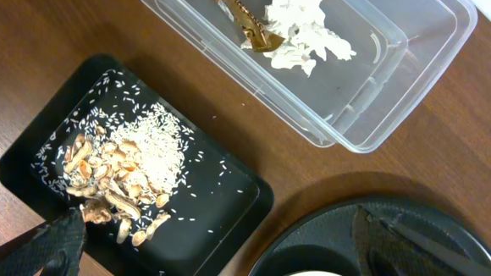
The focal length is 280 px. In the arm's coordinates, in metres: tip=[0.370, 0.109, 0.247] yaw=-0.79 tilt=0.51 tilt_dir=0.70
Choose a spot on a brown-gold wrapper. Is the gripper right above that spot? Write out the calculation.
Brown-gold wrapper: pixel (266, 41)
Spot straight below the gripper: (210, 163)
Error right in the picture ≈ 0.061 m
Error up in the picture ≈ 0.141 m
Picture right, in the arm's axes = (cos(yaw), sin(yaw)) = (cos(-0.79), sin(-0.79)) = (0.704, -0.710)
Picture up, in the arm's axes = (-sin(yaw), cos(yaw)) = (0.710, 0.704)
Move = error right · picture right + error up · picture up = 0.061 · (0.704, -0.710) + 0.141 · (0.710, 0.704) = (0.143, 0.056) m
Goal = tip + move = (0.370, 0.109) + (0.143, 0.056) = (0.513, 0.165) m
Length of the move = √(0.143² + 0.056²) = 0.154 m
Lined up (within 0.02 m)? 0.154 ≥ 0.02, so no
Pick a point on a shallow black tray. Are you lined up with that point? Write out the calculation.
Shallow black tray: pixel (187, 251)
Spot straight below the gripper: (210, 163)
Error right in the picture ≈ -0.028 m
Error up in the picture ≈ -0.110 m
Picture right, in the arm's axes = (cos(yaw), sin(yaw)) = (cos(-0.79), sin(-0.79)) = (0.704, -0.710)
Picture up, in the arm's axes = (-sin(yaw), cos(yaw)) = (0.710, 0.704)
Move = error right · picture right + error up · picture up = -0.028 · (0.704, -0.710) + (-0.110) · (0.710, 0.704) = (-0.098, -0.058) m
Goal = tip + move = (0.370, 0.109) + (-0.098, -0.058) = (0.272, 0.051) m
Length of the move = √((-0.098)² + (-0.058)²) = 0.114 m
Lined up (within 0.02 m)? 0.114 ≥ 0.02, so no
